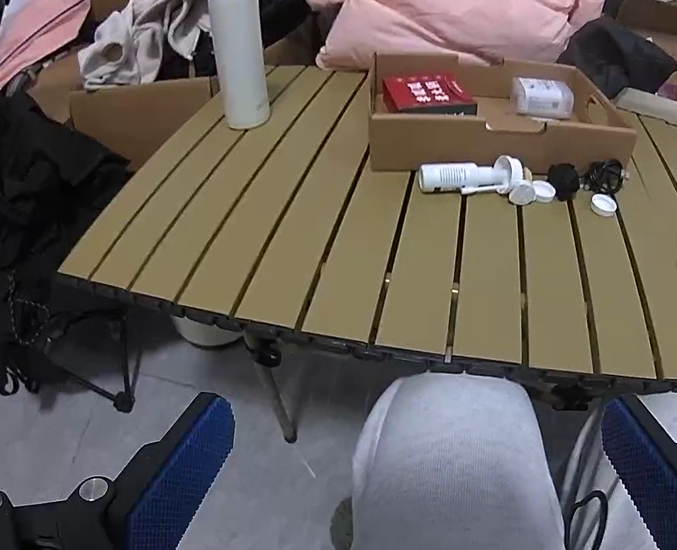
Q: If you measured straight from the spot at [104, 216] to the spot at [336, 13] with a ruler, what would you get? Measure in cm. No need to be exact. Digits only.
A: 58
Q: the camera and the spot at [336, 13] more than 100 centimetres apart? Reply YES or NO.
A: NO
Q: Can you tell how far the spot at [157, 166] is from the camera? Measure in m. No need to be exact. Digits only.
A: 0.52
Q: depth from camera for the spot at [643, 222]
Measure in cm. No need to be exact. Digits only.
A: 39
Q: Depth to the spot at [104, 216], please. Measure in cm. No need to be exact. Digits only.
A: 46
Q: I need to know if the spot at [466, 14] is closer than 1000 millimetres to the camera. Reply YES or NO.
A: YES
